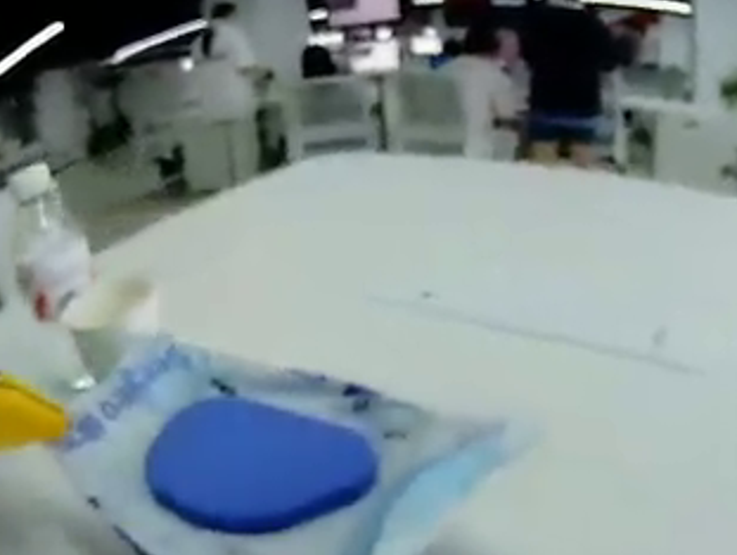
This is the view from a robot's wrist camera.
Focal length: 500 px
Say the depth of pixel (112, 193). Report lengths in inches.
174.4 inches
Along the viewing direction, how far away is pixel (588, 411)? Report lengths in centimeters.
27.9 centimeters
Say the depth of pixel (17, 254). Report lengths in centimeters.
31.0 centimeters
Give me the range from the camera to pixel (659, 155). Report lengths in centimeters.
250.0 centimeters
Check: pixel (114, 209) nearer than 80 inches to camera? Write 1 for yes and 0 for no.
0
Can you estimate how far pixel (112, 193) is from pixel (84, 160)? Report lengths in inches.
29.6 inches
